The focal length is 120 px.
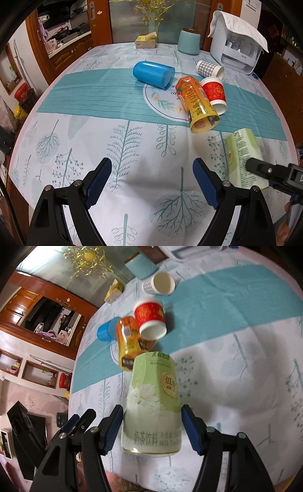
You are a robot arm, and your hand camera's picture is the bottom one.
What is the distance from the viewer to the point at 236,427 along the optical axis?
0.374ft

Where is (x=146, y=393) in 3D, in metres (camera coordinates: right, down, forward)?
(-0.005, 0.016, 0.110)

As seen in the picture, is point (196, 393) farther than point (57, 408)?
No

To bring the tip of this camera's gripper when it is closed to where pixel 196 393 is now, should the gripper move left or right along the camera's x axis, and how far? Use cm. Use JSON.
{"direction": "right", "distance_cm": 6.6}

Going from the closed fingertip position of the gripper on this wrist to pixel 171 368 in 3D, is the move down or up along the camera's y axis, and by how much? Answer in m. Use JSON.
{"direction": "up", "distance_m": 0.045}

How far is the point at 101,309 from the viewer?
616mm

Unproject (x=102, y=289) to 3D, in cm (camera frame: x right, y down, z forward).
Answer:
(-33.4, -59.0, 56.2)

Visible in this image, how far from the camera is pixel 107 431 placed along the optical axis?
0.077 meters

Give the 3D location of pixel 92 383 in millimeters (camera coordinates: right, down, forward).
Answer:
(-208, 26, 371)

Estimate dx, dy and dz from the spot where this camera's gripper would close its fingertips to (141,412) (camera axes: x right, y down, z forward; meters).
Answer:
(-0.010, -0.003, -0.026)

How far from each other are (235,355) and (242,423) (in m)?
0.098

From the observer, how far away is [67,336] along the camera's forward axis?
1.226m

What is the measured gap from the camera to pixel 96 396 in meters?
0.334

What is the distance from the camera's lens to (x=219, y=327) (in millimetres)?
163

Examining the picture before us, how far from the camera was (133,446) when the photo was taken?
3.52 inches

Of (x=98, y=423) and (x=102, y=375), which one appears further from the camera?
(x=102, y=375)

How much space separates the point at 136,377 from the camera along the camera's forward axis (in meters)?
0.123

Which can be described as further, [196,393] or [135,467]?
[135,467]

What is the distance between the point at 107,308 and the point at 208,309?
0.563 meters

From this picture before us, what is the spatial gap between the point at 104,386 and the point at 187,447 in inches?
10.75

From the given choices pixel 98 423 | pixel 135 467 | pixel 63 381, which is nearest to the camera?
pixel 135 467

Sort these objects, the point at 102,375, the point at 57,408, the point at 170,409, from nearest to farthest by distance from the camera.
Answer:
the point at 170,409 < the point at 102,375 < the point at 57,408

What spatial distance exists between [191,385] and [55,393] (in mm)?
1824

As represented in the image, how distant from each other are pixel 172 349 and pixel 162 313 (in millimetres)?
80

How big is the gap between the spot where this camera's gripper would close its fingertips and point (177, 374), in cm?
8.6

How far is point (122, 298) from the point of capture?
1.486 ft

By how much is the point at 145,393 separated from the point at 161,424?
0.109 feet
